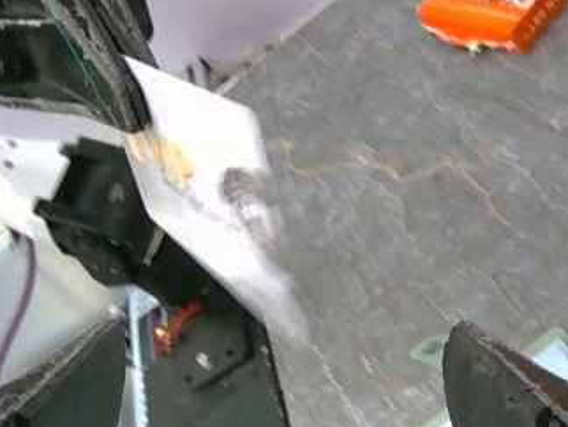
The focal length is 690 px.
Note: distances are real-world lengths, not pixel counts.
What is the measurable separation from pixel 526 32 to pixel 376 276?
200 millimetres

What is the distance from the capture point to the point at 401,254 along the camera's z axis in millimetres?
463

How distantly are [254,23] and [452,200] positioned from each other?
396 millimetres

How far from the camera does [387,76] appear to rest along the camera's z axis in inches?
22.59

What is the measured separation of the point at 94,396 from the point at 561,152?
37.7 cm

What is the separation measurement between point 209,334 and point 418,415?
0.19 meters

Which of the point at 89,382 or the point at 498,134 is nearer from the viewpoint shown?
the point at 89,382

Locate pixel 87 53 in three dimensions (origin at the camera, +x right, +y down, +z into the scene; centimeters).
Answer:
(-4.5, -3.6, 16.1)

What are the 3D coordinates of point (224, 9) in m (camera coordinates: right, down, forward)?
(-0.063, -0.218, 0.755)

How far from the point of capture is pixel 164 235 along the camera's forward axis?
1.677 feet

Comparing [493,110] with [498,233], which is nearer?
[498,233]

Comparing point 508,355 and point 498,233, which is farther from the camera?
point 498,233

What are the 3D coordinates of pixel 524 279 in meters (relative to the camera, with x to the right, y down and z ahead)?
(0.140, 0.039, 0.398)

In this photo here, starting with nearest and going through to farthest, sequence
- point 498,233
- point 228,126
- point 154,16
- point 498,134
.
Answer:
point 228,126
point 498,233
point 498,134
point 154,16

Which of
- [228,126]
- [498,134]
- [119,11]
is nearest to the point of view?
[228,126]

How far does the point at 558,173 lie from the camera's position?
1.389 ft

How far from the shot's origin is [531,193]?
42.8 centimetres

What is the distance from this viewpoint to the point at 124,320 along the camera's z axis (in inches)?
24.04

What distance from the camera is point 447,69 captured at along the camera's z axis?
1.750 ft

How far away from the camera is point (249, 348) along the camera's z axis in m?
0.49

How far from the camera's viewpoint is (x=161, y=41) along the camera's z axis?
0.77 meters

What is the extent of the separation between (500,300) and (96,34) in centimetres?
30.6

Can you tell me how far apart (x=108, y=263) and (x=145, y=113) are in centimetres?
33.1
